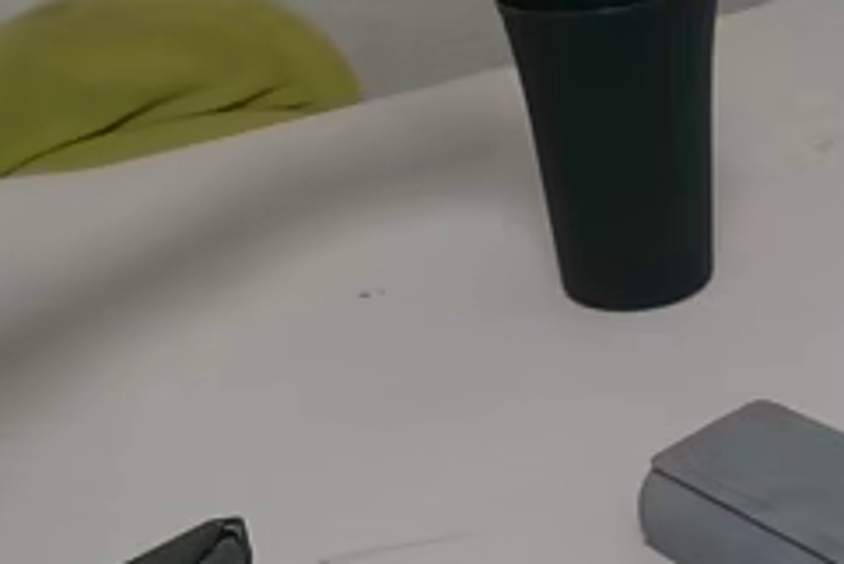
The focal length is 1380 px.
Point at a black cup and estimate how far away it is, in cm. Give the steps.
Location: (611, 47)
Opposite edges: (534, 133), (709, 133)
Size in pixels = 709 - 534 = 175 px
True size ~ 6.5 cm
Distance = focal length * true size / size in pixels = 1380 * 6.5 / 175 = 51.3 cm
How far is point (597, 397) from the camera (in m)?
0.483
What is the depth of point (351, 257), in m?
0.612
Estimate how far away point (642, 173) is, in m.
0.503
